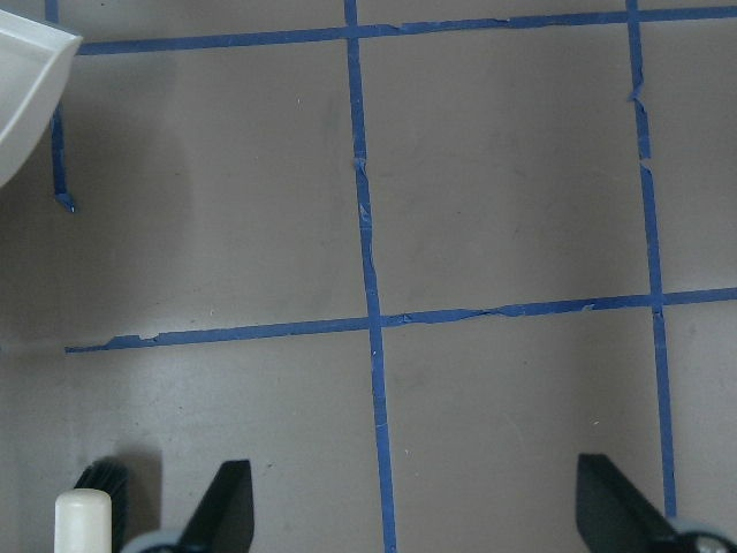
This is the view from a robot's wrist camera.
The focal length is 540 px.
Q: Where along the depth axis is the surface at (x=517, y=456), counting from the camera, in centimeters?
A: 44.6
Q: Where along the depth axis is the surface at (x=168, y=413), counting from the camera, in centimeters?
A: 43.5
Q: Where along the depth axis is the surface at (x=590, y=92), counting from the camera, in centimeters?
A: 44.9
